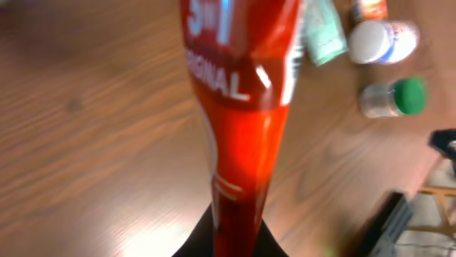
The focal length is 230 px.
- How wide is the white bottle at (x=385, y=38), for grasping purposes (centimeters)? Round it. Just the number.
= 7
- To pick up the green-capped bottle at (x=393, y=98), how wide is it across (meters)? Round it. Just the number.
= 0.06
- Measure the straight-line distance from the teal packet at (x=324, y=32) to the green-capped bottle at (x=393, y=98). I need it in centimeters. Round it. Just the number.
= 17
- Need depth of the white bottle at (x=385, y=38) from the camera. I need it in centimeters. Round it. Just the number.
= 40
